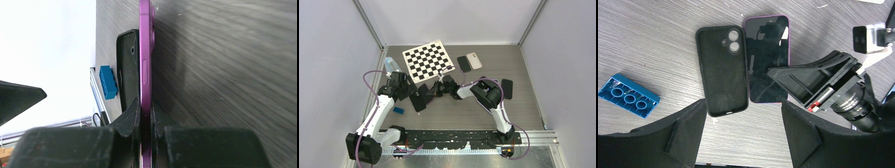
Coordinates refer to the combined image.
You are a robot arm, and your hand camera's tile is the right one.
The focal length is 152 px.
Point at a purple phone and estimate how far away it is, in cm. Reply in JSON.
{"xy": [768, 59], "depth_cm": 25.9}
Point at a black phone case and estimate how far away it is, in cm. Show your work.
Location: (722, 70)
Opposite edges: (718, 26), (730, 114)
Span in the image = √((730 - 718)² + (114 - 26)²) = 89 px
Actual span ≈ 15.4 cm
Depth = focal length × actual span / span in the image = 152 × 15.4 / 89 = 26.3 cm
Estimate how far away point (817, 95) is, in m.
0.228
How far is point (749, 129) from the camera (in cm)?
31.7
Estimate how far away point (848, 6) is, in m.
0.300
